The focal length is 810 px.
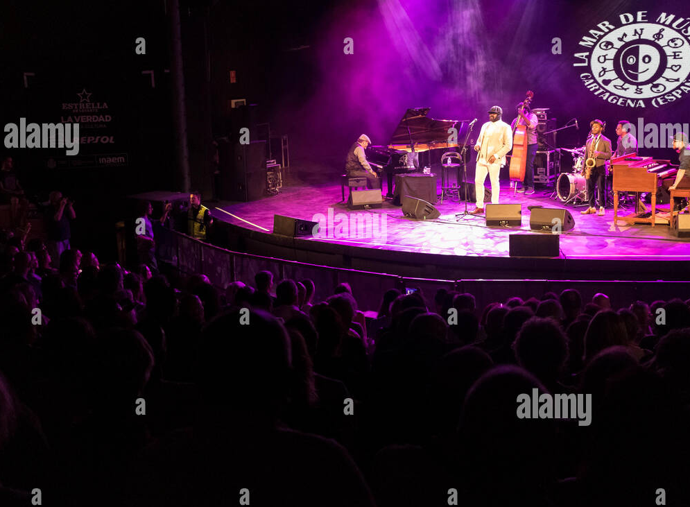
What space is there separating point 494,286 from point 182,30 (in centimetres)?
1022

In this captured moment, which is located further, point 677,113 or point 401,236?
point 677,113

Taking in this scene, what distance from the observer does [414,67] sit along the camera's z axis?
18976 millimetres

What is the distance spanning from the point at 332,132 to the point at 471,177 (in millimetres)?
4792

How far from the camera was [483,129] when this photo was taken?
13.3m

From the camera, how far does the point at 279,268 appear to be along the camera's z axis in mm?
9683

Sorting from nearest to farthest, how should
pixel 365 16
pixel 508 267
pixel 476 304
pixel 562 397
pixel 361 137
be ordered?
1. pixel 562 397
2. pixel 476 304
3. pixel 508 267
4. pixel 361 137
5. pixel 365 16

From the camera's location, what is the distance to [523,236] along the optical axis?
10.6 metres

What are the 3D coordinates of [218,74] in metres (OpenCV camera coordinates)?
(-2.77, -3.93, 17.90)

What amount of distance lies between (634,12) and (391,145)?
18.0ft

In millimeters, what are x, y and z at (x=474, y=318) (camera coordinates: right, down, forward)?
(807, 401, 5051)

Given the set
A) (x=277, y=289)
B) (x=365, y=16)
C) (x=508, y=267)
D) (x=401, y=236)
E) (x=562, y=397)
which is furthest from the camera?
(x=365, y=16)

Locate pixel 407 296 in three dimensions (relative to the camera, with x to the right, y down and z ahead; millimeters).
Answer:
(459, 316, 5972)

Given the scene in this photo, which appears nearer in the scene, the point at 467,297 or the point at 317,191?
the point at 467,297

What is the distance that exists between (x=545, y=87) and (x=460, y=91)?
2.03 meters

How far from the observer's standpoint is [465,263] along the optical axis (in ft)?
35.9

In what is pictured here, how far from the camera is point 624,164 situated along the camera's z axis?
12564 millimetres

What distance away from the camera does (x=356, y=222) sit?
13.8 m

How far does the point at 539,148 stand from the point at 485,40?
121 inches

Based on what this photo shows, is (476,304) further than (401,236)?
No

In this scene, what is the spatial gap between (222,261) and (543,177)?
8021 millimetres

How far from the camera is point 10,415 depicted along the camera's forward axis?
6.93 feet

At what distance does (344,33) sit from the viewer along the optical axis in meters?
19.1
